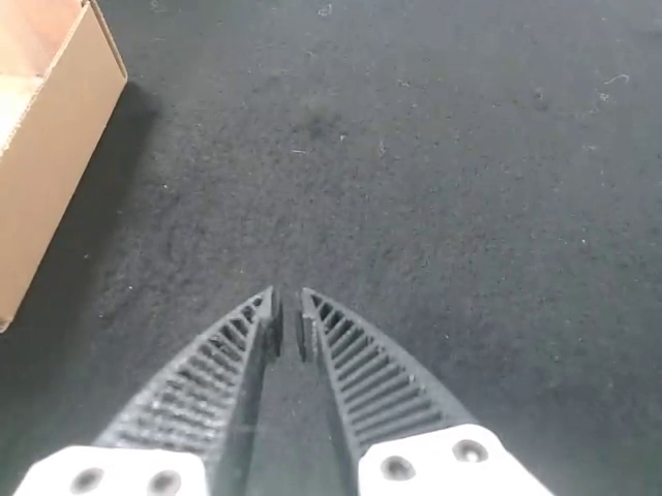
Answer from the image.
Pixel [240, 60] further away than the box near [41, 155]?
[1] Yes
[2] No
[1]
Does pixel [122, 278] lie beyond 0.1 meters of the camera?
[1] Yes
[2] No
[1]
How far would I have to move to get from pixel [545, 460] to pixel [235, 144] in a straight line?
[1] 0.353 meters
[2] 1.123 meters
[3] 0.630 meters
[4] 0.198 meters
[4]
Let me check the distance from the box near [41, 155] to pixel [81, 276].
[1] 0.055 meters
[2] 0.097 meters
[1]
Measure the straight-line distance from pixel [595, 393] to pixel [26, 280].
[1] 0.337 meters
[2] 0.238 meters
[2]
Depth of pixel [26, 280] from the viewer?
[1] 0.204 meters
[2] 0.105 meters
[1]
